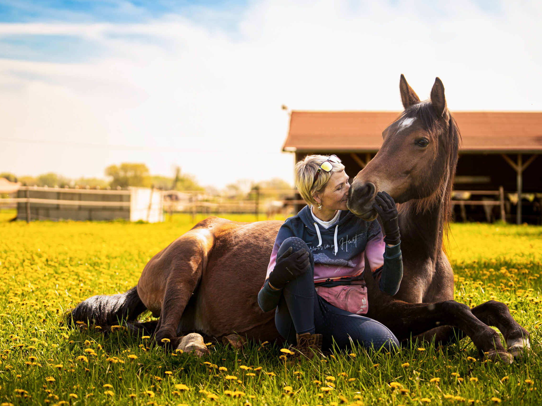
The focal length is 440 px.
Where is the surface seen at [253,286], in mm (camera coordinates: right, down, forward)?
(-128, 633, 3355)

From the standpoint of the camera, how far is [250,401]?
218cm

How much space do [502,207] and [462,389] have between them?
20257mm

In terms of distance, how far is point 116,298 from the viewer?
13.0 feet

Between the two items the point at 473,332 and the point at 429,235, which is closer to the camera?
the point at 473,332

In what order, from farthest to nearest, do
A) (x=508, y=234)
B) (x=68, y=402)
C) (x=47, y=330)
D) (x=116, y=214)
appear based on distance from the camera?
(x=116, y=214), (x=508, y=234), (x=47, y=330), (x=68, y=402)

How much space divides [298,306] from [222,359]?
65cm

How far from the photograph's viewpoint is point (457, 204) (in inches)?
947

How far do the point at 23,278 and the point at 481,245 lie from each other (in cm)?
923

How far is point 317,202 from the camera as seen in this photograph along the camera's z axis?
2.89 m

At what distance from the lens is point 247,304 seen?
333 centimetres

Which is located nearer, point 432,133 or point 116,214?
point 432,133

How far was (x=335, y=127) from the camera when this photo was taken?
23509mm

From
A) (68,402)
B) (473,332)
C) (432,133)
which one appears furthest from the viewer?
(432,133)

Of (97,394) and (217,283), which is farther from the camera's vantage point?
(217,283)

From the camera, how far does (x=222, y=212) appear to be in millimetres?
41984

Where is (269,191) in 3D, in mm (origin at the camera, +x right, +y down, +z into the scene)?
(-164, -1519, 59049)

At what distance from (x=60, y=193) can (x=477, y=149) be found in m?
20.6

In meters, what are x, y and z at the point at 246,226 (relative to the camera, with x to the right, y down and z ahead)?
(-0.22, 0.21, 3.98)

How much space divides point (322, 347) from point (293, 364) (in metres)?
0.41

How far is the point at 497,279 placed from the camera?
18.3 ft

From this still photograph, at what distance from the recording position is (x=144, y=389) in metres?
2.36

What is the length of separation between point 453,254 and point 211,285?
21.5 feet
